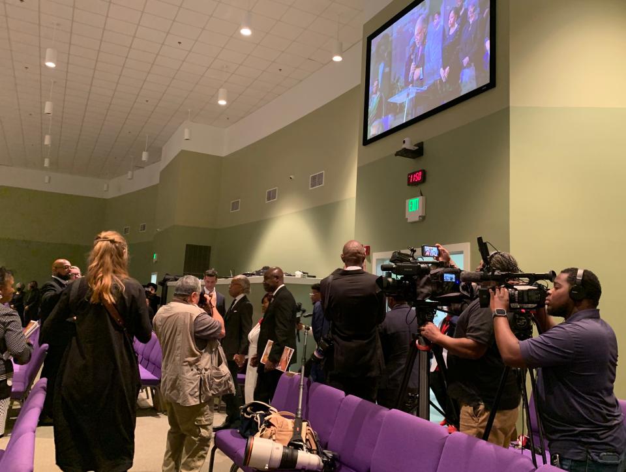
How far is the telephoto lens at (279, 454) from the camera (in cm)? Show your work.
Edge pixels: (245, 450), (323, 466)
Physical span ≈ 39.5 cm
Span in pixels = √((323 - 245)² + (466 - 450)²) = 80 px
Focal length ≈ 470 px
Depth = focal length · physical span / span in pixels = 470 · 39.5 / 80 = 232.1 cm
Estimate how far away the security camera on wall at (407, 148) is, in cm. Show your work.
Edge pixels: (394, 153), (423, 153)
Physical span ≈ 31.8 cm
Span in pixels = 423 - 394 = 29 px
Depth = focal length · physical span / span in pixels = 470 · 31.8 / 29 = 515.4 cm
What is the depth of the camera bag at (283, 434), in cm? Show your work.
Edge pixels: (259, 428), (318, 446)
Physical span ≈ 33.8 cm
Span in pixels = √((318 - 259)² + (446 - 428)²) = 62 px
Depth = focal length · physical span / span in pixels = 470 · 33.8 / 62 = 256.2 cm
